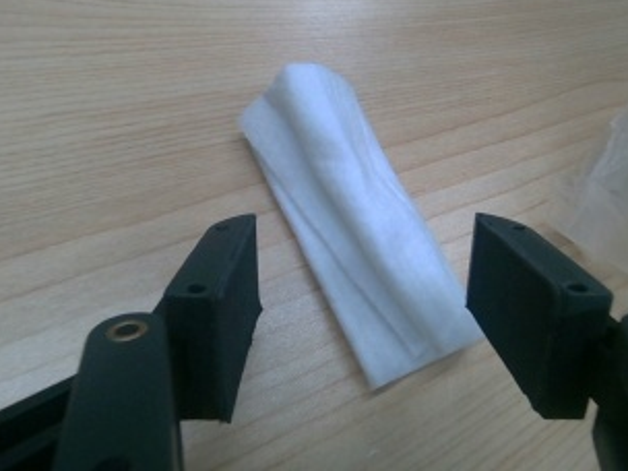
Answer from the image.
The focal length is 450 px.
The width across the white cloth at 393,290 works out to 3.5 cm.
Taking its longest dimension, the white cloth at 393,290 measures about 9.3 cm.
